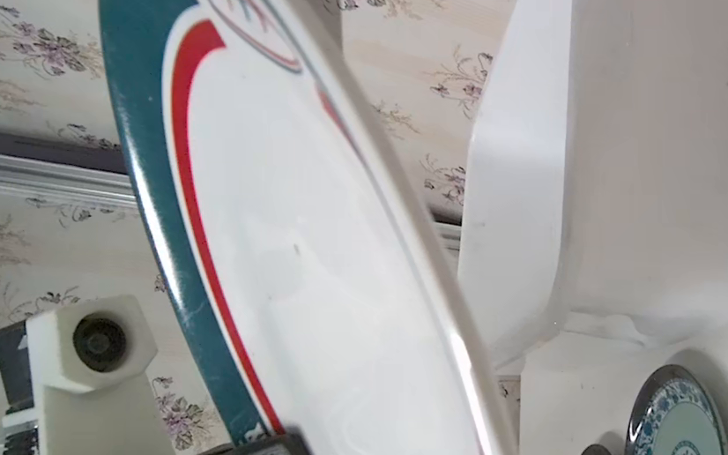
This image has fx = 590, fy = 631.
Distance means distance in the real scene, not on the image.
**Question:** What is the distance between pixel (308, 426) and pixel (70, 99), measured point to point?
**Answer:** about 901 mm

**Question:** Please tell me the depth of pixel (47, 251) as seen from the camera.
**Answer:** about 1052 mm

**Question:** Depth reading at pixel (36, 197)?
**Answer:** about 1084 mm

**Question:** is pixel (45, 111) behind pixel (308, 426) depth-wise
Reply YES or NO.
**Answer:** YES

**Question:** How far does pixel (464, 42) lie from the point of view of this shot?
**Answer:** about 739 mm

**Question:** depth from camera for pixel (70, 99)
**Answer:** about 1000 mm

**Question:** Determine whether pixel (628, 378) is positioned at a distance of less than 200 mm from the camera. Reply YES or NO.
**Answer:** NO

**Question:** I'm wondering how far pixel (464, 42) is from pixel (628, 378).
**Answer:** about 431 mm

